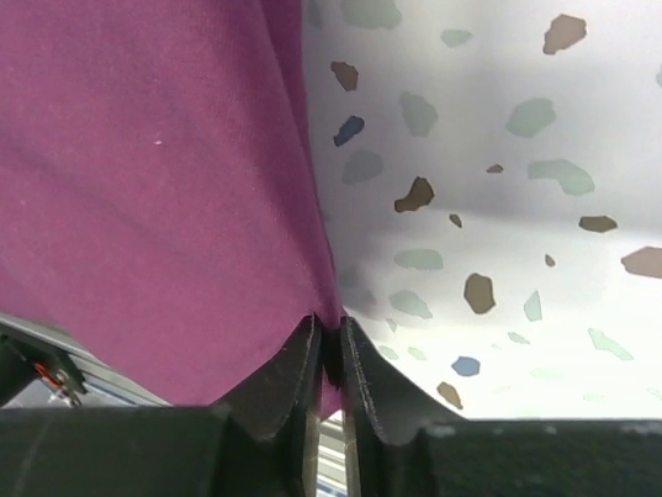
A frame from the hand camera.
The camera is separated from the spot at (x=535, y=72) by 13.4cm.
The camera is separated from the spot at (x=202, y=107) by 15.2cm.
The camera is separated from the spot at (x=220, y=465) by 4.0cm.
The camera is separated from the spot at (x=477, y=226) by 17.2cm.
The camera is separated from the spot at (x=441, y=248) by 18.6cm.
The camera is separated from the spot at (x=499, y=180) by 15.8cm.
